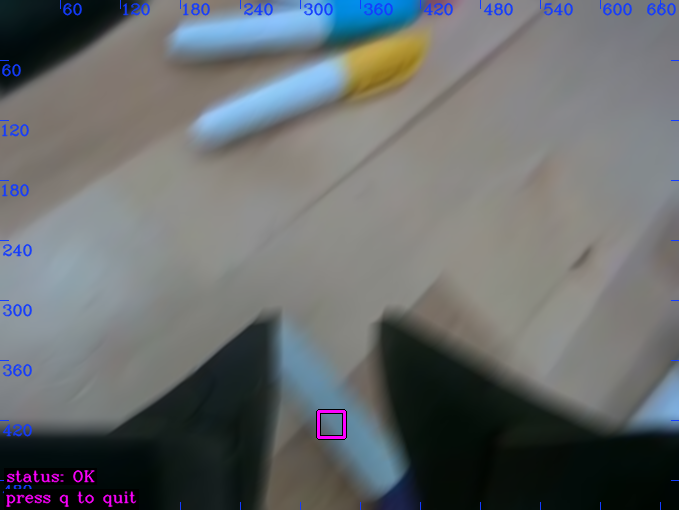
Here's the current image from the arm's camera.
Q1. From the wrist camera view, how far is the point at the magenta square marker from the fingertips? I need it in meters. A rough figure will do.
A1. 0.02 m from the fingertips.

